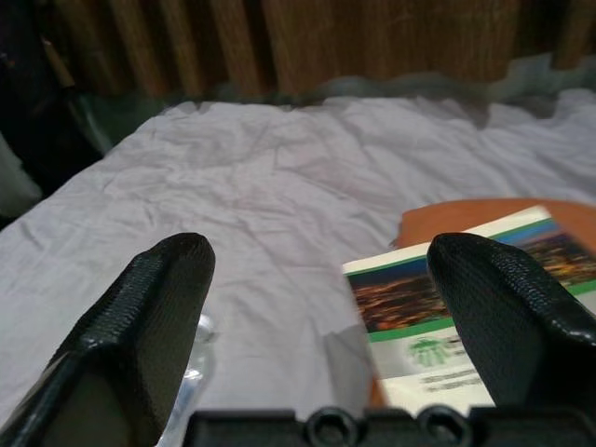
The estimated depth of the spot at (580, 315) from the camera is 6.1 cm.
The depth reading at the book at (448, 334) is 26.7 cm.
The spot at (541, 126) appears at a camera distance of 72.7 cm.
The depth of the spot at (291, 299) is 47.0 cm.
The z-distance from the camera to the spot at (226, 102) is 97.6 cm.
